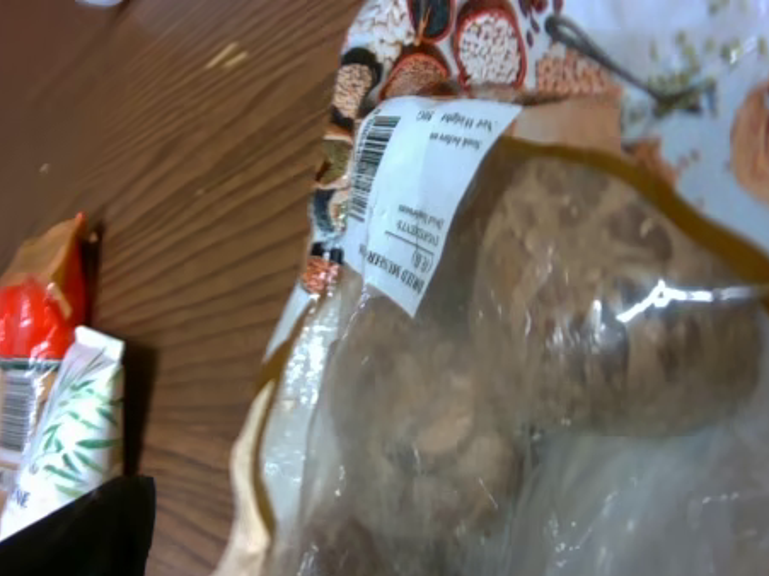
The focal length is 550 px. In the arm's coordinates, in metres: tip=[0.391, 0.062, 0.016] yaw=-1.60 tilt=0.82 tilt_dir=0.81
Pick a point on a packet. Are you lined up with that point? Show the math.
Packet: at (33, 316)
Where the gripper would land, going straight down: (461, 484)
Gap right in the picture ≈ -0.248 m
Gap up in the picture ≈ 0.043 m
Picture right, in the arm's axes = (cos(yaw), sin(yaw)) = (cos(-1.60), sin(-1.60)) = (-0.029, -1.000)
Picture up, in the arm's axes = (-sin(yaw), cos(yaw)) = (1.000, -0.029)
Move = gap right × picture right + gap up × picture up = -0.248 × (-0.029, -1.000) + 0.043 × (1.000, -0.029) = (0.050, 0.247) m
Target = tip + move = (0.391, 0.062) + (0.050, 0.247) = (0.441, 0.309) m
Length of the move = √(0.050² + 0.247²) = 0.252 m
Lined up (within 0.02 m)? 0.252 ≥ 0.02, so no
